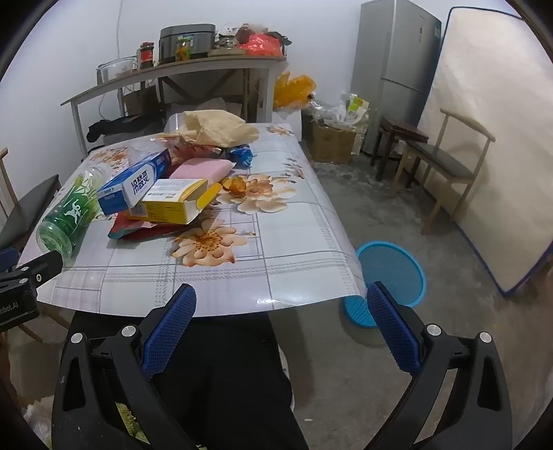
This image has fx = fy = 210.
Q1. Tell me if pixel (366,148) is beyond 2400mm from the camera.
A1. No

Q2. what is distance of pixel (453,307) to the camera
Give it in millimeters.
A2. Approx. 687mm

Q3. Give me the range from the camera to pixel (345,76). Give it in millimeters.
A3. Approx. 1732mm

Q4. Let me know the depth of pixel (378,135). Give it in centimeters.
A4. Approx. 144.1cm

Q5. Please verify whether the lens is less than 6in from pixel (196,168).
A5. No

